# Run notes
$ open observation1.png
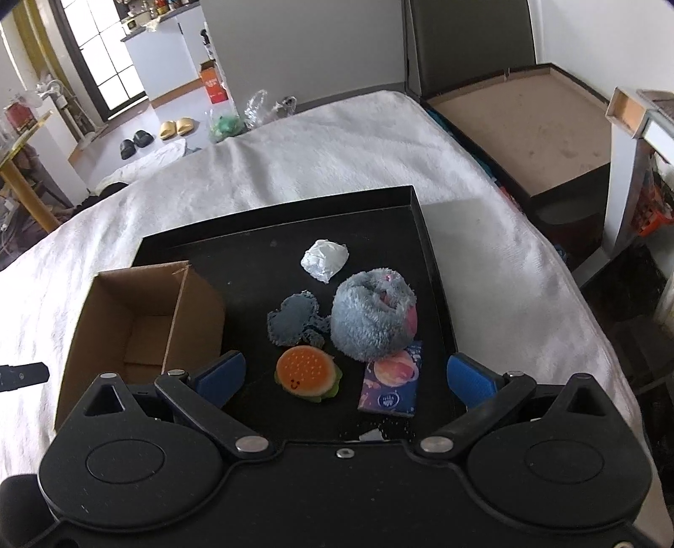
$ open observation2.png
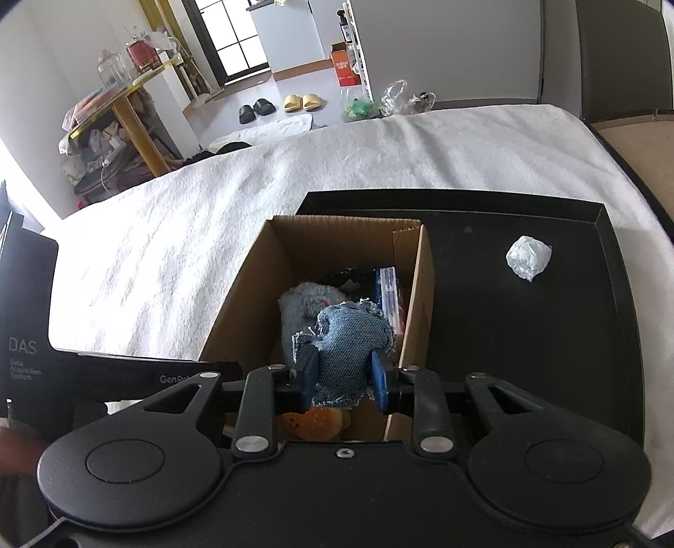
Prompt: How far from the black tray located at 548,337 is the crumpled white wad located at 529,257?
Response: Around 8.1 cm

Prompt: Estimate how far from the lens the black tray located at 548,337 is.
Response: Around 24.4 cm

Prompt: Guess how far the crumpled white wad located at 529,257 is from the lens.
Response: Around 27.0 cm

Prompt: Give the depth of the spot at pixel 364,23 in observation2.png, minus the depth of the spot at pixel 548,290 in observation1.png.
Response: 70.0 cm

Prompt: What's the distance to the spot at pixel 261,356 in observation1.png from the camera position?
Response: Around 29.7 cm

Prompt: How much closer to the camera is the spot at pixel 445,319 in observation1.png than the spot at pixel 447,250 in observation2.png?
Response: 5.6 cm

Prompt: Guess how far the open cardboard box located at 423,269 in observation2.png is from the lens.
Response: Around 23.0 cm

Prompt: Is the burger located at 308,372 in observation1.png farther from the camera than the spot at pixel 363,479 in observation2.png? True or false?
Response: True

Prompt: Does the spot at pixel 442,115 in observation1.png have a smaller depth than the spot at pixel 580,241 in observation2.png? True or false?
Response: False

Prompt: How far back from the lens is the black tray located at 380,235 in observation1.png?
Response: Around 36.0 cm

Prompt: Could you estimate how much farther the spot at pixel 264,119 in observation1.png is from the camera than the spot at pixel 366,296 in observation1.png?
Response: Around 98.8 cm

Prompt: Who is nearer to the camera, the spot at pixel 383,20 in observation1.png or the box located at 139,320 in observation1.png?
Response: The box located at 139,320 in observation1.png

